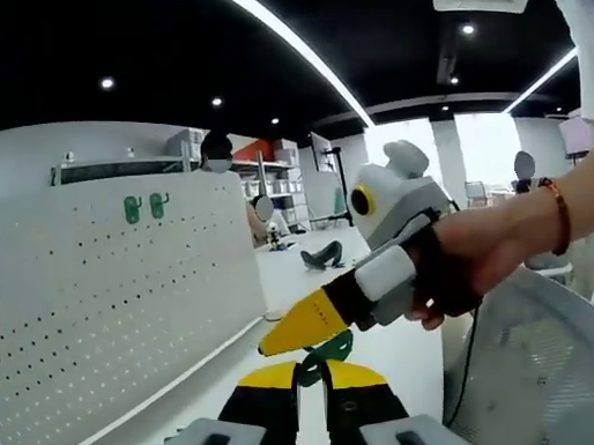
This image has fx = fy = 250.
Can you see whether the green hook at [325, 353] or the spot at [376, 235] is farther from the camera?
Answer:
The spot at [376, 235]
How far away from the viewer does the spot at [415, 58] sit?
Answer:
9.2 feet
Quick sanity check: the spot at [481, 118] more than 26 feet out from the camera? Yes or no?
Answer:
No
Let me know the depth of the spot at [180, 397].
Answer:
1.0 feet
whats closer to the camera the spot at [494, 163] or the spot at [247, 42]
Answer:
The spot at [247, 42]
